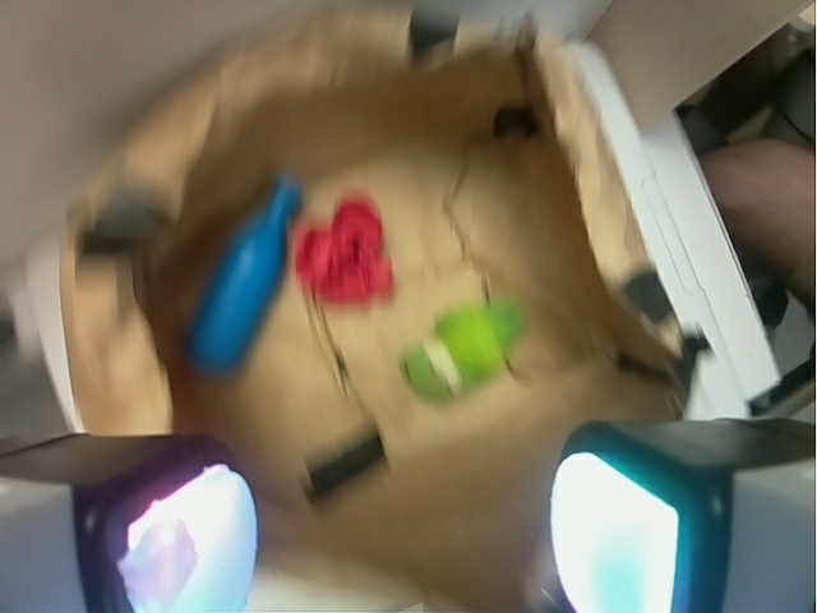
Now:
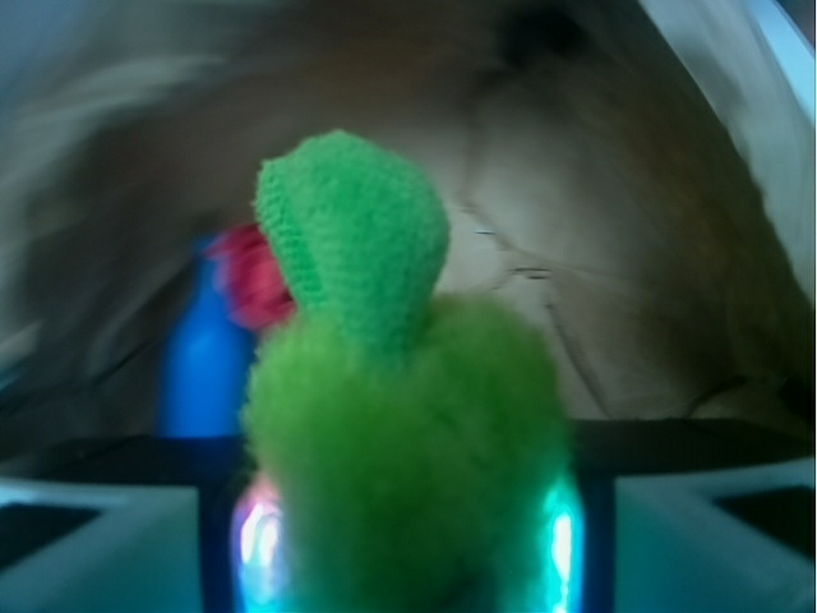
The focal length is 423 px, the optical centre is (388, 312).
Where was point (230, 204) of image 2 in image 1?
[291, 168]
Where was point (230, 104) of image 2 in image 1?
[324, 104]
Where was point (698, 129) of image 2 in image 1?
hidden
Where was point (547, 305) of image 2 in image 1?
[482, 287]
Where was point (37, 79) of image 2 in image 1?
[242, 54]
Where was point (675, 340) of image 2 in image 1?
[558, 327]
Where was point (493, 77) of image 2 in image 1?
[479, 136]
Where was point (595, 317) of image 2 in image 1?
[511, 301]
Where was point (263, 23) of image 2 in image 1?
[373, 70]
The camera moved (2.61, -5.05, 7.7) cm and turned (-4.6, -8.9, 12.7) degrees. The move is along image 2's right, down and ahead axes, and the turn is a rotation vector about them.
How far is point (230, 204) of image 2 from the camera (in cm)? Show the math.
Match in image 1: (291, 168)
Lens distortion: small
Without the rotation = (291, 168) rotated by (4.6, 8.9, -12.7) degrees = (323, 152)
Disparity in x = 323 − 230 = 93 px
Pixels from centre = 323 − 388 = -65 px
Depth = (focal length × move right − pixels from centre × move ahead) ÷ disparity = (423 × 2.61 − (-65) × 7.7) ÷ 93 = (1104.03 − (-500.5)) ÷ 93 = 1604.53 ÷ 93 = 17.3 cm
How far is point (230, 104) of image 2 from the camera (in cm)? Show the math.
Match in image 1: (324, 104)
Lens distortion: small
Without the rotation = (324, 104) rotated by (4.6, 8.9, -12.7) degrees = (340, 78)
Disparity in x = 340 − 230 = 110 px
Pixels from centre = 340 − 388 = -48 px
Depth = (focal length × move right − pixels from centre × move ahead) ÷ disparity = (423 × 2.61 − (-48) × 7.7) ÷ 110 = (1104.03 − (-369.6)) ÷ 110 = 1473.63 ÷ 110 = 13.4 cm
